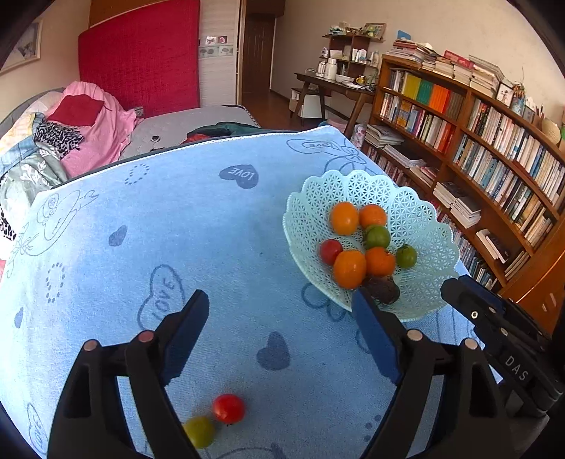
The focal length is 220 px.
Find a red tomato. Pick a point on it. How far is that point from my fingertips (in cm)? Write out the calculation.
Where the fingertips would meet: at (279, 290), depth: about 13.1 cm
Red tomato: at (330, 247), depth: about 23.1 cm
Ahead = object depth - fingertip depth = 23.1 - 13.1 = 10.0 cm
Right of the fingertips: about 5.5 cm
Down from the fingertips: about -2.0 cm
Straight-line distance = sqrt(ahead^2 + right^2 + down^2) = sqrt(10.0^2 + 5.5^2 + (-2.0)^2) = 11.6 cm
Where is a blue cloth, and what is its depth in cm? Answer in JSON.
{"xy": [114, 247], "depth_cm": 22.7}
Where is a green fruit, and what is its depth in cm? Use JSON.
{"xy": [406, 255], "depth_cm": 22.7}
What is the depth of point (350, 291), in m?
0.210
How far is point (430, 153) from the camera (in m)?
1.275
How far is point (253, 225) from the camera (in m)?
0.277
